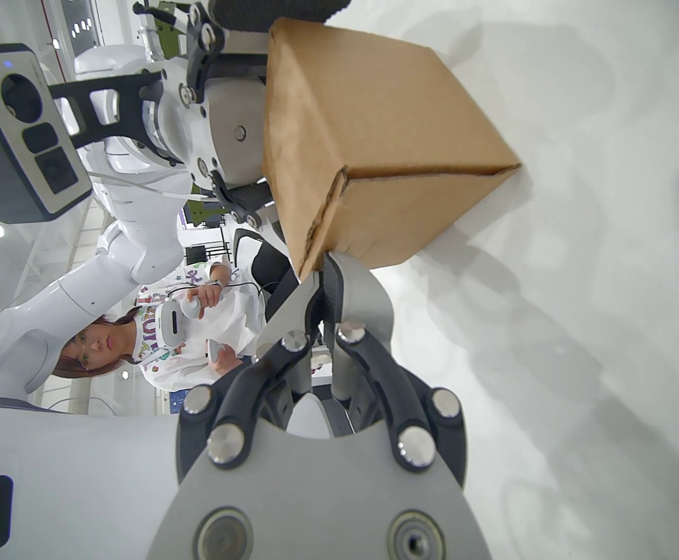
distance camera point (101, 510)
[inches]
~10 inches.

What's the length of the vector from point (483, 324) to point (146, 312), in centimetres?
~99 centimetres.

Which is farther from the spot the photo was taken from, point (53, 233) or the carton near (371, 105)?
Point (53, 233).

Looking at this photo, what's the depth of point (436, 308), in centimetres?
~16 centimetres.

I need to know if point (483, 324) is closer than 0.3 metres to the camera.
Yes.

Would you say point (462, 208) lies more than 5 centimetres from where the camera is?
Yes.

